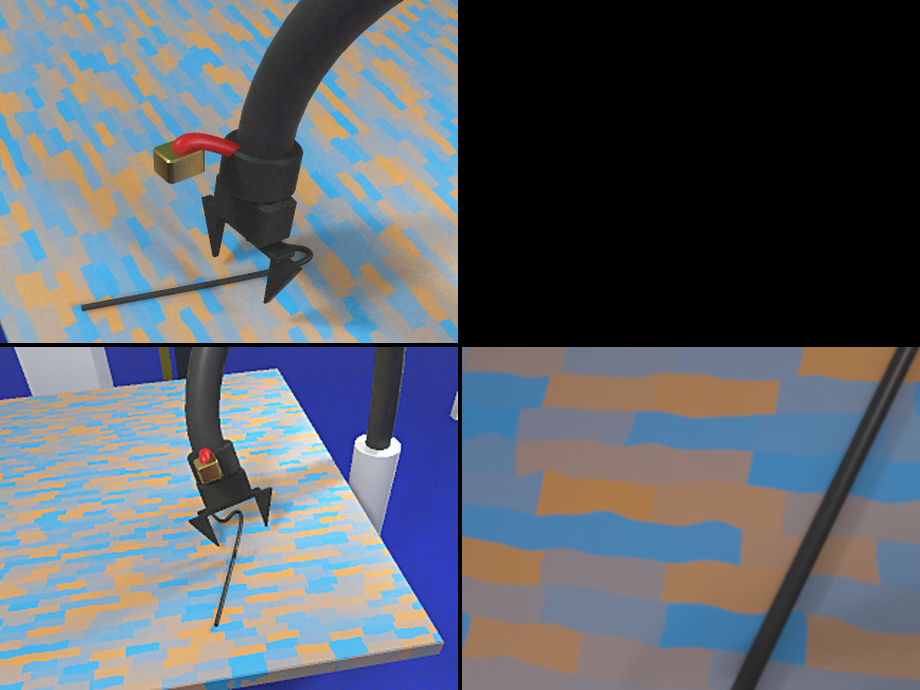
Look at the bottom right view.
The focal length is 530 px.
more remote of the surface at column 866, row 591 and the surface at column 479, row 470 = The surface at column 479, row 470
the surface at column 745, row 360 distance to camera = 18.3 centimeters
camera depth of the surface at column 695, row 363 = 18.8 centimeters
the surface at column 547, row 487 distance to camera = 19.1 centimeters
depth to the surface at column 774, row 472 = 17.0 centimeters
